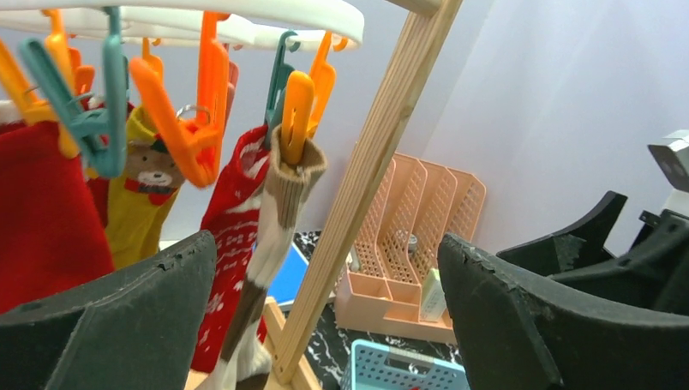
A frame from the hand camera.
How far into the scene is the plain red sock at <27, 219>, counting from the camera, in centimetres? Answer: About 17.9 centimetres
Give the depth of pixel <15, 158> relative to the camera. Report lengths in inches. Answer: About 6.6 inches
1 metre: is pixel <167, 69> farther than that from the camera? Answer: Nope
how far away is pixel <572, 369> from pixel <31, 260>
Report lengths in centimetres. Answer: About 23.8 centimetres
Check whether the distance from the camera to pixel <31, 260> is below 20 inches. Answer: Yep
